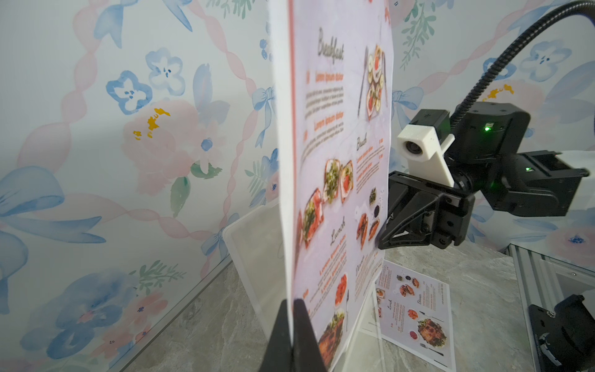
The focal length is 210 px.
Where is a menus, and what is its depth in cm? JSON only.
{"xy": [412, 296], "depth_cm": 54.5}
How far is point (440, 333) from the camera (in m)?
0.48
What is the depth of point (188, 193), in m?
0.49
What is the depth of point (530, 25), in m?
0.45
